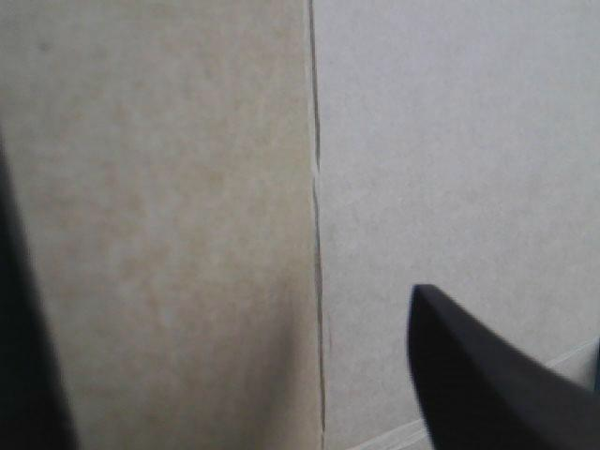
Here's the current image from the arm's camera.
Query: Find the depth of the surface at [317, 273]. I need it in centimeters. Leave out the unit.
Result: 15
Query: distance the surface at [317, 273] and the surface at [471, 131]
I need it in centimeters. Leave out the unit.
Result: 8
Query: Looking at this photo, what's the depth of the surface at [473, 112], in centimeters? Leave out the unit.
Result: 17
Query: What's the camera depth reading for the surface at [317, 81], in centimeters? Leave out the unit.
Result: 14
